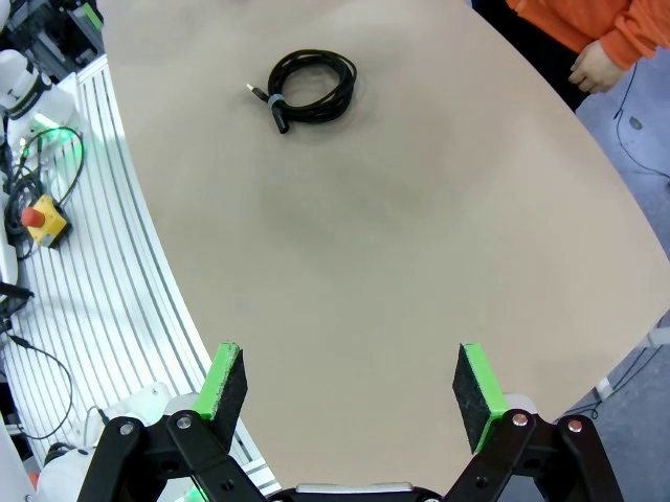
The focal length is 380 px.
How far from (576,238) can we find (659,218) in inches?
56.28

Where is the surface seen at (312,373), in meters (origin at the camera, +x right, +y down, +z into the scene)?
(-0.027, 0.127, 0.409)

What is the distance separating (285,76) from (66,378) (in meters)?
0.665

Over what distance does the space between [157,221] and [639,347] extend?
1.654 meters

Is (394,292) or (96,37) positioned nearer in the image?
(394,292)

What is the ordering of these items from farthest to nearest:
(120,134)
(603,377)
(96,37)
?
(96,37)
(120,134)
(603,377)

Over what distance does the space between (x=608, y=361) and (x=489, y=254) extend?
0.700ft

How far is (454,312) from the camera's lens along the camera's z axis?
0.412 m

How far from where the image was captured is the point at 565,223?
1.394 feet

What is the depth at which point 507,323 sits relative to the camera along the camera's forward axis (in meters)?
0.404

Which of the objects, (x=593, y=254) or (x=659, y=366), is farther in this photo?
(x=659, y=366)

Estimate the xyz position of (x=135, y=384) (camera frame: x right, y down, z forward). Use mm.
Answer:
(-345, 214, 566)

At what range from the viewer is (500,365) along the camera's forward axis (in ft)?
1.292

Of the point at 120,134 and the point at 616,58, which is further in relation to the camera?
the point at 120,134

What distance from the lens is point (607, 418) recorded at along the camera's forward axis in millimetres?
1116

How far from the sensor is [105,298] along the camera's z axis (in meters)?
0.607

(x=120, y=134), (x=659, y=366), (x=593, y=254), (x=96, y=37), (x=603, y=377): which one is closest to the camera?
(x=603, y=377)

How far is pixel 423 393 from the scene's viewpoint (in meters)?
0.394

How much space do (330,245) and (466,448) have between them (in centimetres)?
28.2

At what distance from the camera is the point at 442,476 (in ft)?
1.211

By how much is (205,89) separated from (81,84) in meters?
0.560

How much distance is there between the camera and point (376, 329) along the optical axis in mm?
415

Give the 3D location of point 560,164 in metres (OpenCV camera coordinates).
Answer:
(0.301, -0.127, 0.443)
